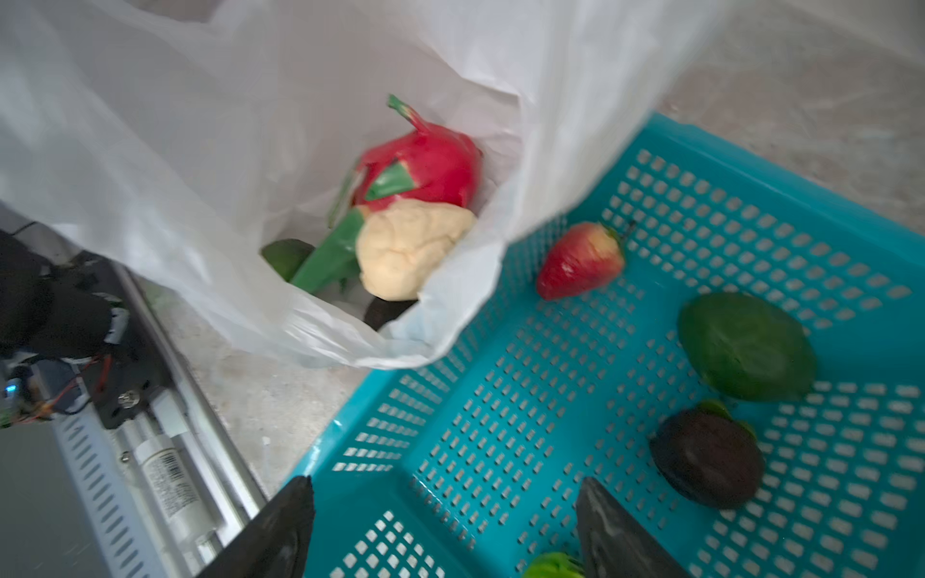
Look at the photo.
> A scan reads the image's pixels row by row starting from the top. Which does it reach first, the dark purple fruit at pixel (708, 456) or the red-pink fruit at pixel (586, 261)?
the red-pink fruit
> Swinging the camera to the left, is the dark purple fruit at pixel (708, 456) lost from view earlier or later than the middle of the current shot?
earlier
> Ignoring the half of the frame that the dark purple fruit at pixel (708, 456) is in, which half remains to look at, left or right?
left
